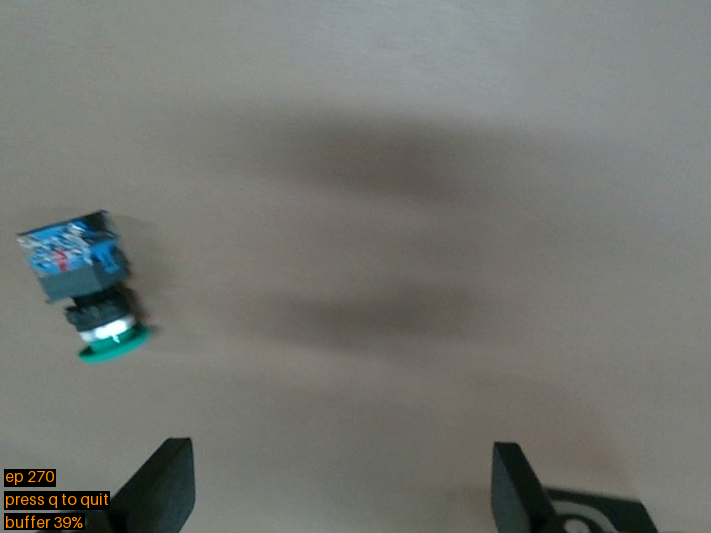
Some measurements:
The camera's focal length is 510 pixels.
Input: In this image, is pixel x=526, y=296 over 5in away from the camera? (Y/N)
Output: Y
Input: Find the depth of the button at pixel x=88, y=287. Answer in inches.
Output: 10.8in
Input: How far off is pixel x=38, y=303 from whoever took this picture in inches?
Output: 12.4in
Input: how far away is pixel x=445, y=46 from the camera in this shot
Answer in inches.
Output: 9.5in
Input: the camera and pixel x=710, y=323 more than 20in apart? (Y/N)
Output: N
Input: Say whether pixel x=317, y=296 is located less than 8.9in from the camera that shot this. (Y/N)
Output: N
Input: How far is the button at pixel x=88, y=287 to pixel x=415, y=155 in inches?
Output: 7.3in
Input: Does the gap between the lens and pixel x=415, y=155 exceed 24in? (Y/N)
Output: N
